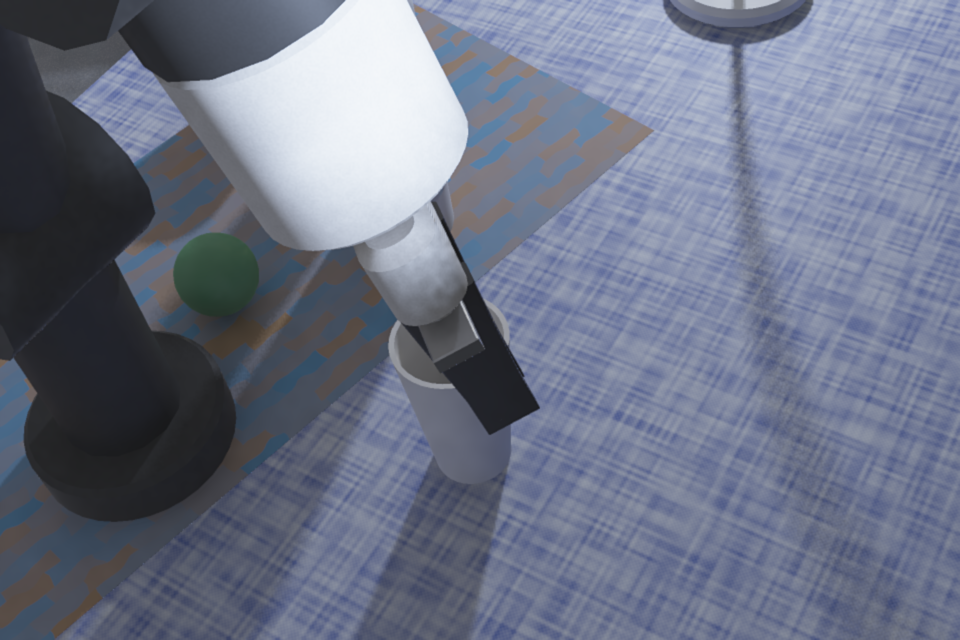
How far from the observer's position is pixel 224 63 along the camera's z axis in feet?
1.037

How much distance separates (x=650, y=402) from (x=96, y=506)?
0.338m

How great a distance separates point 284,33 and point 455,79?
2.201 feet

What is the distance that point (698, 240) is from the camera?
0.837 metres

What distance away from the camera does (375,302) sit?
0.835 m

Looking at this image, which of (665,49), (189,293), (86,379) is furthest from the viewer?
(665,49)

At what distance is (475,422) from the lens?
678mm

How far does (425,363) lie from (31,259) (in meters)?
0.225

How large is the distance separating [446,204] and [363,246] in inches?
19.24

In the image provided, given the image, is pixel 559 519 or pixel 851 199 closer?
pixel 559 519

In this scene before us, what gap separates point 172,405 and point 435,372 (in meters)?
0.163

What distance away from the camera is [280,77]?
1.052ft

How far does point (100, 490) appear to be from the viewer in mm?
722

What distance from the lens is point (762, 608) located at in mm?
665

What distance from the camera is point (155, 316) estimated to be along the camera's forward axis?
85.1cm

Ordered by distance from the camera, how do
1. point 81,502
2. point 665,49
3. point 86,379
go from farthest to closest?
point 665,49
point 81,502
point 86,379

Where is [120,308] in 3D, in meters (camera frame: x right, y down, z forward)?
(-0.197, -0.006, 0.675)

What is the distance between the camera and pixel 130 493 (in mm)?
722

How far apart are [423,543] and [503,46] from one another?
1.477ft

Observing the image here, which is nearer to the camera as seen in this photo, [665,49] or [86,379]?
[86,379]

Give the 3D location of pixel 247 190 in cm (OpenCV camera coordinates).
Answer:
(-6.7, -3.8, 35.7)

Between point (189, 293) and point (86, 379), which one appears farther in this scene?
point (189, 293)

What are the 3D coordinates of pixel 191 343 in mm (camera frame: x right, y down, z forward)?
(-184, 15, 785)
